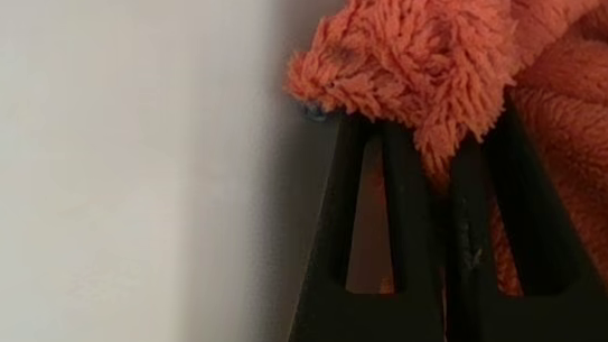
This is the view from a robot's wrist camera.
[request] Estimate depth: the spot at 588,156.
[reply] About 12.2 cm
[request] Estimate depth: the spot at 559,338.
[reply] About 7.8 cm
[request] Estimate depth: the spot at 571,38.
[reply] About 13.3 cm
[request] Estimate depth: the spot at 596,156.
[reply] About 12.2 cm
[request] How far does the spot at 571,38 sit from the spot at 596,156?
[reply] About 2.5 cm
